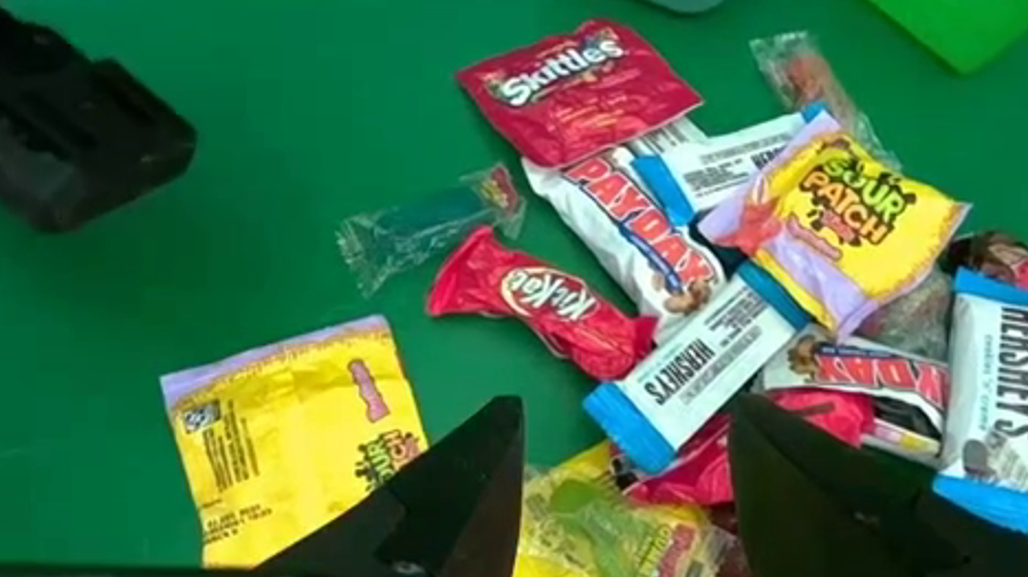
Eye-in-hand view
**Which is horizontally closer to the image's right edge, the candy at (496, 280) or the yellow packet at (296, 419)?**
The candy.

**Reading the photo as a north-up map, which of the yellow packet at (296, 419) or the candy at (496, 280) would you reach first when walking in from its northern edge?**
The candy.

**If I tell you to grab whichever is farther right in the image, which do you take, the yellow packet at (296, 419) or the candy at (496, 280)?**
The candy.

